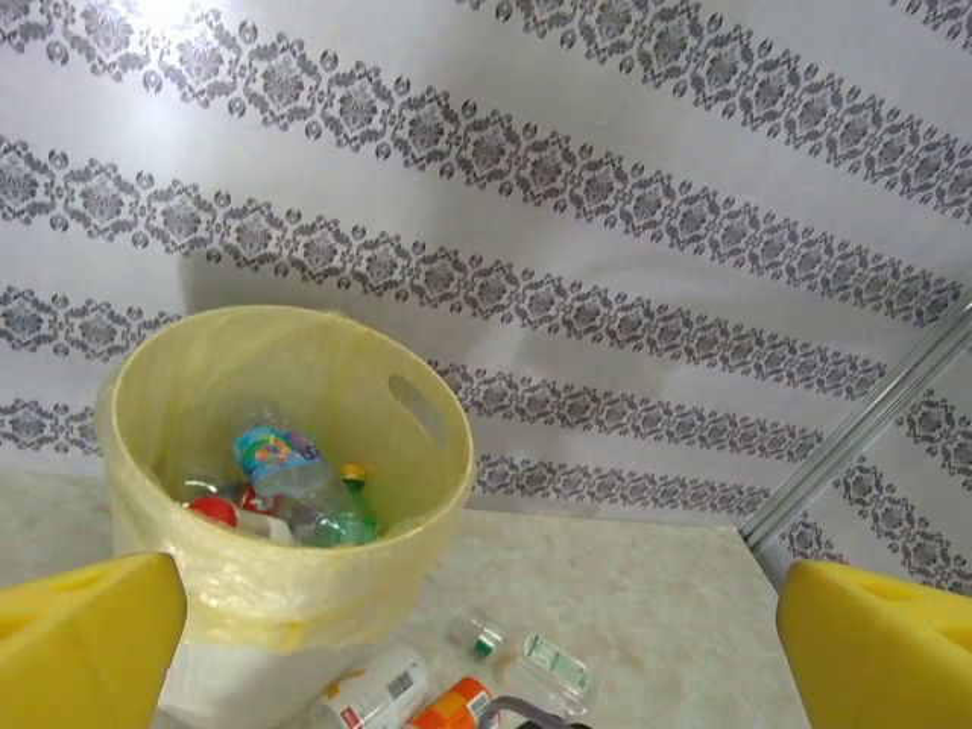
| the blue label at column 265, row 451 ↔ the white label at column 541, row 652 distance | 36.2 centimetres |
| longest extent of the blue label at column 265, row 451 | 6.6 centimetres |
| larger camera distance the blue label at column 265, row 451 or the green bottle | the green bottle |
